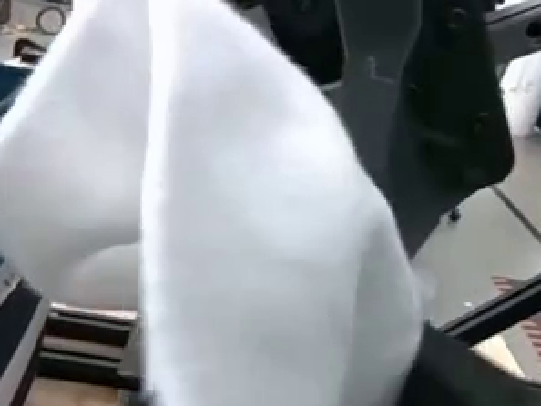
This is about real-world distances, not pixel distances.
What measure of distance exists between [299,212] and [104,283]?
30 mm

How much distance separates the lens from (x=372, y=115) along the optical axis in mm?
130

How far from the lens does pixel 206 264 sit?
6.8cm

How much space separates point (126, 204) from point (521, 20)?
0.123m

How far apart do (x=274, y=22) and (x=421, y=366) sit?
111mm

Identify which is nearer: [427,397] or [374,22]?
[427,397]

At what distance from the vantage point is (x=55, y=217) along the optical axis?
76 mm

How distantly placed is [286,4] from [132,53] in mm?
100

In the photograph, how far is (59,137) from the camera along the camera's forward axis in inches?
2.89

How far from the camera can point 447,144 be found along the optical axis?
0.489 feet

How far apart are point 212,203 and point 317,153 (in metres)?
0.016

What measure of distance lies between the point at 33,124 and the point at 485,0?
13.1cm

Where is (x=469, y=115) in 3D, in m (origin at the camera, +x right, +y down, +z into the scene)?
(0.049, -0.022, 0.148)

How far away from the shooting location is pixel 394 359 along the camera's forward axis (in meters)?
0.083

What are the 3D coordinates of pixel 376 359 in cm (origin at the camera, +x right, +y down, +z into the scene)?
(1.5, 2.2, 8.1)

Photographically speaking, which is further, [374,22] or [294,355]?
[374,22]

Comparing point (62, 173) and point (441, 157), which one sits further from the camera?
point (441, 157)

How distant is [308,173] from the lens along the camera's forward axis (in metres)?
0.074

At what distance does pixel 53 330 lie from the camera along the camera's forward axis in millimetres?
544

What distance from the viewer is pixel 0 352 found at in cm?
30.3

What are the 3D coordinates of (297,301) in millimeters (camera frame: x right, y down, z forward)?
(3, 12, 70)
